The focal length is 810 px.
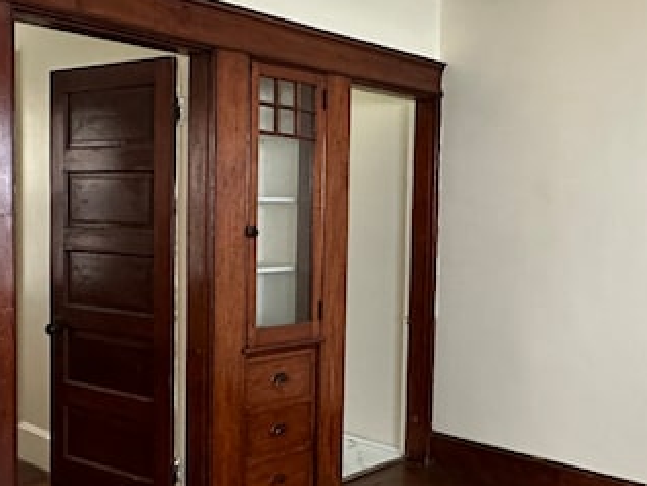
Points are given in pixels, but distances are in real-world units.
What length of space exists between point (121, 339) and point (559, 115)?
2.40 m

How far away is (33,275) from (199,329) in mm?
1351

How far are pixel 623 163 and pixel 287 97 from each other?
63.6 inches

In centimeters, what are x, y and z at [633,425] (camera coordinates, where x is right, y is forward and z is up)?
(148, 377, -87)

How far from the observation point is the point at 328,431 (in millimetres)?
3980

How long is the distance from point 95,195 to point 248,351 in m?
1.08

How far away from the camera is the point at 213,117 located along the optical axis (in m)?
3.40

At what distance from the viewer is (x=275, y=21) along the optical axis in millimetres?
3552

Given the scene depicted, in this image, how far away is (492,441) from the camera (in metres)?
4.29

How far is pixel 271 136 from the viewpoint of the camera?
12.1 feet

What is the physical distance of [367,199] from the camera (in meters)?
4.86

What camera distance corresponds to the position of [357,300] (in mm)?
4931

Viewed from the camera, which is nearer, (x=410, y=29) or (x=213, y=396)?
(x=213, y=396)

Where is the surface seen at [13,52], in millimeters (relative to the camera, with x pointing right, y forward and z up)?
(-1027, 2722, 631)

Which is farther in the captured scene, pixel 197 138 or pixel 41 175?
pixel 41 175

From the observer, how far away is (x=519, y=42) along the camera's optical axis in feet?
13.7

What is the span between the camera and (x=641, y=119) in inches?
147

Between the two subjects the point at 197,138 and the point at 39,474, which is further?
the point at 39,474

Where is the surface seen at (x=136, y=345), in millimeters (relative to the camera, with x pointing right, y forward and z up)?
(-859, 3728, -472)

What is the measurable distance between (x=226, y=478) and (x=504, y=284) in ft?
5.78

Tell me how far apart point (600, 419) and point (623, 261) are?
2.56 ft
